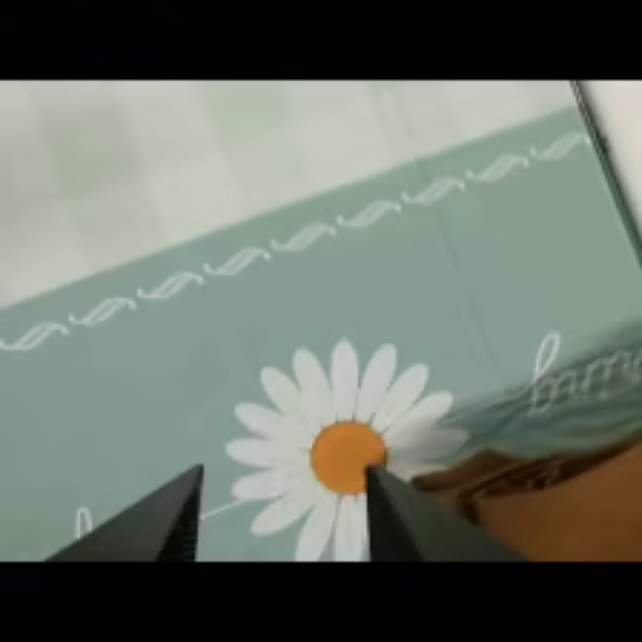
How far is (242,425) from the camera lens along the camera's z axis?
33.7 cm

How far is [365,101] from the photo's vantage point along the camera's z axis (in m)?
0.35

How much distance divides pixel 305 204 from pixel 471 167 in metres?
0.09

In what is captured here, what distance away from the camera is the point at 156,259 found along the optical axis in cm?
34.0

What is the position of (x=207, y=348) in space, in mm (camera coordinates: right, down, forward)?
(-36, -5, 339)

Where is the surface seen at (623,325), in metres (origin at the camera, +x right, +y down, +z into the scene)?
(0.187, -0.017, 0.357)

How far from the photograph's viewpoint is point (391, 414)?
345mm

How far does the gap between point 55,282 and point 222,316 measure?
0.09 m

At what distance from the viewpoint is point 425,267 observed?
351 millimetres

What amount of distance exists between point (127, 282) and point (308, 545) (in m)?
0.16

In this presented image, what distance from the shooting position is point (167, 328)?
339 mm

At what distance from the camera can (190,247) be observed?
34.2 centimetres

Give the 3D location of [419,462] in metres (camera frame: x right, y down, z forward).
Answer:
(0.075, 0.056, 0.346)

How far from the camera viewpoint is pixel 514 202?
356 mm

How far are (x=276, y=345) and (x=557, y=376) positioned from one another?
152 mm

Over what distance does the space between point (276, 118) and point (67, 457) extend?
0.21m

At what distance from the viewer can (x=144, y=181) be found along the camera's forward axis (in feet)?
1.12

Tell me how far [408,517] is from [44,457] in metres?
0.23
